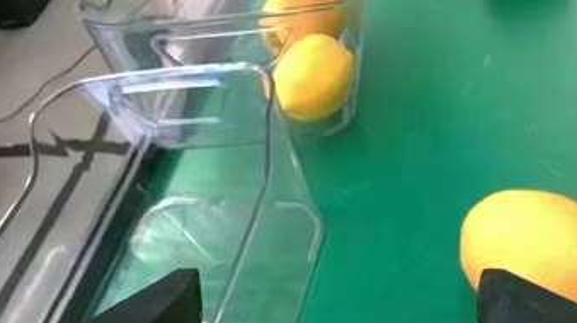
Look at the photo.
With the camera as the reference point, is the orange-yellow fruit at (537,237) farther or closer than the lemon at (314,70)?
closer
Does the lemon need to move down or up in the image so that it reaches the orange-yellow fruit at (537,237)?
down
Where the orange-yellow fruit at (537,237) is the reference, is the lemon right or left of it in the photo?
left
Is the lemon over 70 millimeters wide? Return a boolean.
false
